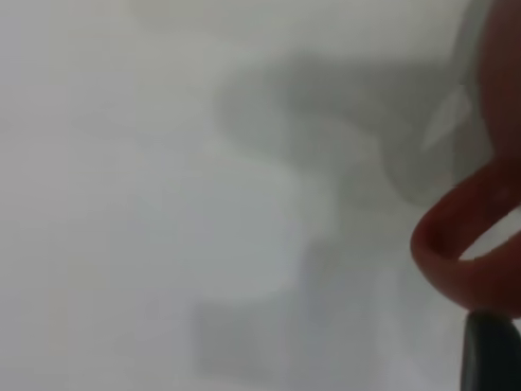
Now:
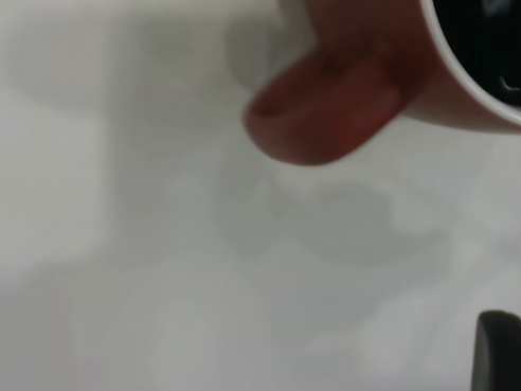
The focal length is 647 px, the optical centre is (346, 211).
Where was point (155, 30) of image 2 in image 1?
[406, 107]
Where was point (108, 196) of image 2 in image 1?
[379, 279]
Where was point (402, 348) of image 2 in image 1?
out of view
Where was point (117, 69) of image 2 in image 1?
[374, 153]
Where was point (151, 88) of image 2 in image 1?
[409, 165]
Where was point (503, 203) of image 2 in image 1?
out of view
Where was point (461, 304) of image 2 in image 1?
out of view
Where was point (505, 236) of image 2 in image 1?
out of view
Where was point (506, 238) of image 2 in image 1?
out of view
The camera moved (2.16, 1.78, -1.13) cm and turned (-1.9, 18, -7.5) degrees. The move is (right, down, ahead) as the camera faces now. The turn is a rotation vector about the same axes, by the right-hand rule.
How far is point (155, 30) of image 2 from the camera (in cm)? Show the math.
Match in image 1: (406, 107)
Lens distortion: small
Corrected for the turn = (406, 107) rotated by (1.9, -18, 7.5) degrees = (216, 78)
Disparity in x = 216 - 155 = 61 px
Pixels from centre = 216 - 346 = -130 px
Depth = (focal length * move right - pixels from centre * move ahead) / disparity = (647 * 2.16 - (-130) * (-1.13)) / 61 = (1397.52 - 146.9) / 61 = 1250.62 / 61 = 20.5 cm
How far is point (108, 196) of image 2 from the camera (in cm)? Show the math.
Match in image 1: (379, 279)
Lens distortion: small
Corrected for the turn = (379, 279) rotated by (1.9, -18, 7.5) degrees = (164, 249)
Disparity in x = 164 - 108 = 56 px
Pixels from centre = 164 - 346 = -182 px
Depth = (focal length * move right - pixels from centre * move ahead) / disparity = (647 * 2.16 - (-182) * (-1.13)) / 56 = (1397.52 - 205.66) / 56 = 1191.86 / 56 = 21.3 cm
